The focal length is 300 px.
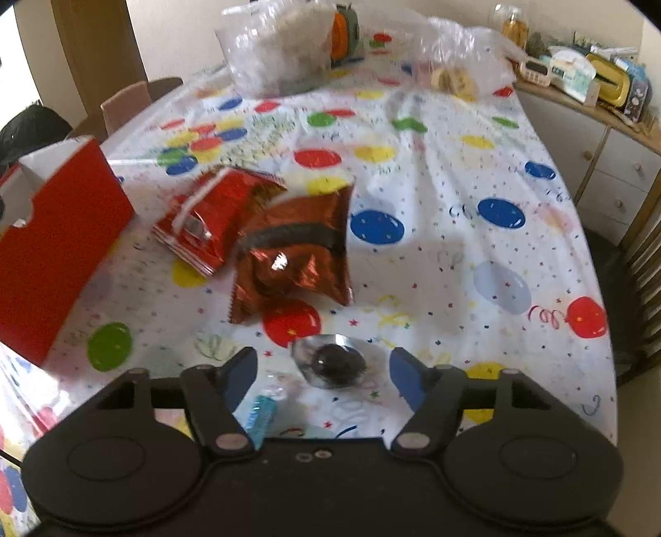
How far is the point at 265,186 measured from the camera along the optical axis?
0.831 feet

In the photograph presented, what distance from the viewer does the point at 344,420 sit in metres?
0.17

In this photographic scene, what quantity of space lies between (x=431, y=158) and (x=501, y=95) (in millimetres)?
335

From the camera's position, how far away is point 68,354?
0.20 metres

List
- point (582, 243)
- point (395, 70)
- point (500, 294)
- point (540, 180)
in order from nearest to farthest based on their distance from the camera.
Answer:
point (500, 294) → point (582, 243) → point (540, 180) → point (395, 70)

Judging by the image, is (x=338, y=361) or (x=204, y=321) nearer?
(x=338, y=361)

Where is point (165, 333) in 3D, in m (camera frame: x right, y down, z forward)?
(-0.118, 0.040, 0.206)

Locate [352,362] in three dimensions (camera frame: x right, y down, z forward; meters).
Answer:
(0.016, 0.048, 0.177)

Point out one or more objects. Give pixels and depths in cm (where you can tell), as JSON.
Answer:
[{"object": "small blue-wrapped sweet", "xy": [260, 412], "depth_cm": 16.6}, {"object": "open-topped red box", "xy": [53, 248]}, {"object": "red bag", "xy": [202, 222], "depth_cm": 24.2}, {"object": "crinkled brown-red foil bag", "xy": [297, 251], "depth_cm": 17.7}]

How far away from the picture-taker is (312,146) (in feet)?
1.11

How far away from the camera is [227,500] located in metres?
0.04

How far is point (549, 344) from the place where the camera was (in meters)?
0.17

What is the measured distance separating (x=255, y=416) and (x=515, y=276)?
8.46 inches

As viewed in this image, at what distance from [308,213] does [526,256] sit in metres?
0.19

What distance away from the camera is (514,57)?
340 millimetres

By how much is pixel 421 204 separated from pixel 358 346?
14.9 cm

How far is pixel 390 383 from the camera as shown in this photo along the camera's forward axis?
0.577 feet

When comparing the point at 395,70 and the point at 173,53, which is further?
the point at 173,53
